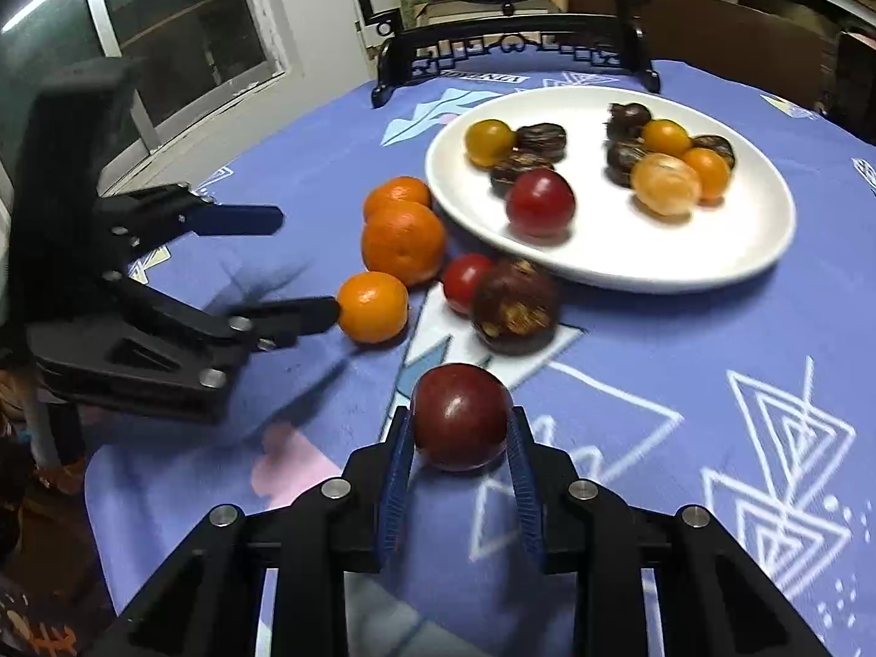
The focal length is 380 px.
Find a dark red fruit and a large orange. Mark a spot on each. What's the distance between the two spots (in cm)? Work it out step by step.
Dark red fruit: at (460, 407), depth ≈ 12.4 cm
Large orange: at (398, 189), depth ≈ 21.9 cm
Difference in the image plane ≈ 11.5 cm
Depth difference = 21.9 - 12.4 = 9.5 cm
Total distance = √(difference in the image plane² + depth difference²) = √(11.5² + 9.5²) = 14.9 cm
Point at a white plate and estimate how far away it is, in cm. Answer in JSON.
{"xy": [614, 247], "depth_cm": 19.8}
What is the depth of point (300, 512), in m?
0.068
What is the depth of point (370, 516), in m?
0.072
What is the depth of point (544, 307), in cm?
15.9
